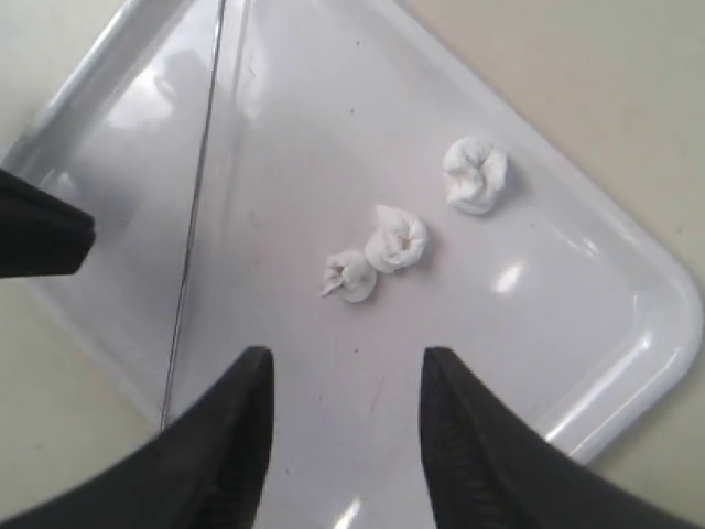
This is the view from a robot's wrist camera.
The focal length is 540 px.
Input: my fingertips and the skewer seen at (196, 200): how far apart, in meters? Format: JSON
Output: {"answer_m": 0.143}
